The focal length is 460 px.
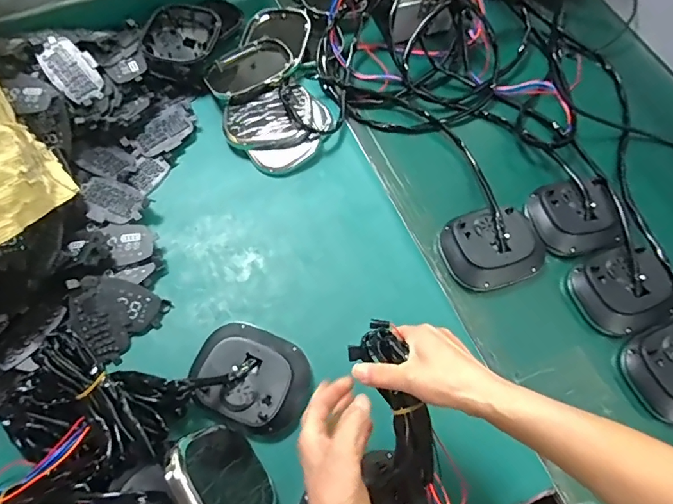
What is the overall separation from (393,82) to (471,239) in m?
0.33

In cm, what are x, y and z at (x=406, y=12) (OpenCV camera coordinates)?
(12.3, -42.2, 82.6)

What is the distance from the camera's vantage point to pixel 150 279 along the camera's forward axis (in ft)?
2.09

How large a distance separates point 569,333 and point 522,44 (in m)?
0.53

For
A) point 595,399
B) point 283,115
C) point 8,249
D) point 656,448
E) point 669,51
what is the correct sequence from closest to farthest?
point 656,448, point 8,249, point 595,399, point 283,115, point 669,51

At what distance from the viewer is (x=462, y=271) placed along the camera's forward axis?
65.0 centimetres

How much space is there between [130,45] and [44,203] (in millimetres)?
333

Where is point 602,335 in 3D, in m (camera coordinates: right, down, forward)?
(0.362, 0.114, 0.634)

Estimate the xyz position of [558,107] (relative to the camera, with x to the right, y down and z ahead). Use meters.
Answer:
(0.370, -0.241, 0.781)

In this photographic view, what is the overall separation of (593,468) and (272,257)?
17.61 inches

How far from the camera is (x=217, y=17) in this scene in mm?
798

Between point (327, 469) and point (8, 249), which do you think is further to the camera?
point (8, 249)

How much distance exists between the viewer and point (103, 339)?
0.59 m

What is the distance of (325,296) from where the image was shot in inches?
24.15

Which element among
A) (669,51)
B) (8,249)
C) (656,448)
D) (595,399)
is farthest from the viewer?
(669,51)

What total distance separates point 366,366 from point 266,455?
0.722 feet

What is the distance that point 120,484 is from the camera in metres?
0.47

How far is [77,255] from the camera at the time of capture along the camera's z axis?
1.982 feet

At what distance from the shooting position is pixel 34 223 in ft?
1.89

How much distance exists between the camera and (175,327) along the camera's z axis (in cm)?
61.1

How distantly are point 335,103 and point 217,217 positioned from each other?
0.28m

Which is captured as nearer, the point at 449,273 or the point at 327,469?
the point at 327,469

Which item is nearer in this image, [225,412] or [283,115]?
[225,412]
